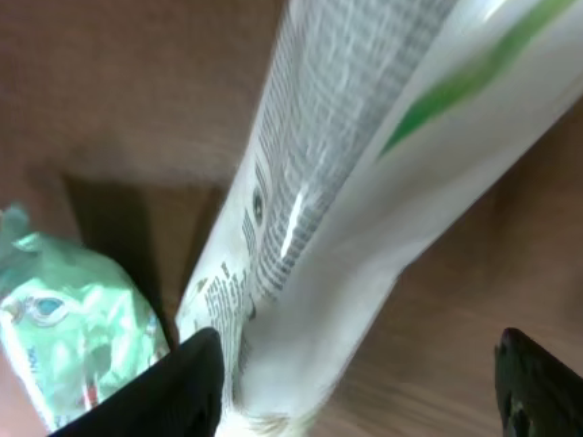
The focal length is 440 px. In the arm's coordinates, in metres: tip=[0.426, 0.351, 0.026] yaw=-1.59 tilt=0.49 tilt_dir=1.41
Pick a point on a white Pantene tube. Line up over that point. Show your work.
White Pantene tube: pixel (445, 45)
Where the gripper would land: (404, 285)
Gap right in the picture ≈ 0.012 m
Gap up in the picture ≈ 0.063 m
Picture right, in the arm's axes = (cos(yaw), sin(yaw)) = (cos(-1.59), sin(-1.59)) = (-0.019, -1.000)
Picture up, in the arm's axes = (-sin(yaw), cos(yaw)) = (1.000, -0.019)
Move = gap right × picture right + gap up × picture up = 0.012 × (-0.019, -1.000) + 0.063 × (1.000, -0.019) = (0.063, -0.013) m
Goal = tip + move = (0.426, 0.351) + (0.063, -0.013) = (0.489, 0.338) m
Length of the move = √(0.063² + (-0.013)²) = 0.064 m
Lined up before moving (within 0.02 m)? 0.064 ≥ 0.02, so no
